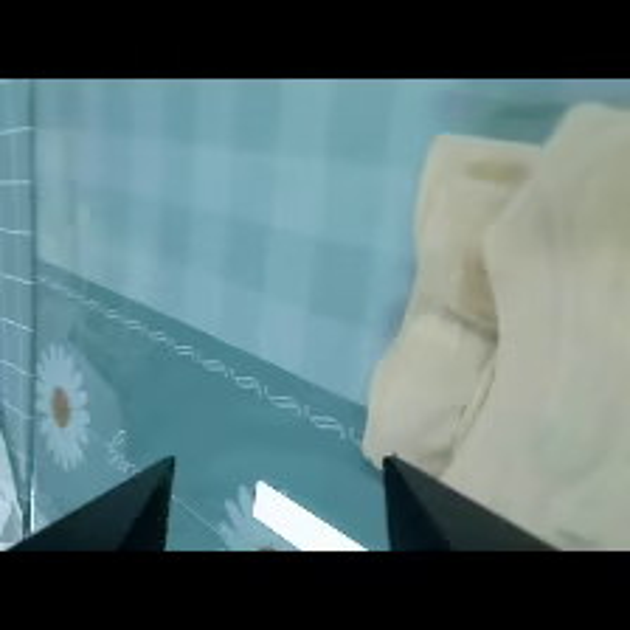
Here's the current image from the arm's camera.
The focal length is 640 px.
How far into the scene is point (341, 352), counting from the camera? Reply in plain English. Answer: It's roughly 35.0 cm from the lens.
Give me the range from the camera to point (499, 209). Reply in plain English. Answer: 27.0 cm.
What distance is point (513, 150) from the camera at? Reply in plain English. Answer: It's 26.3 cm away.
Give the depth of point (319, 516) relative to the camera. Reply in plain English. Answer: Maybe 37.3 cm.
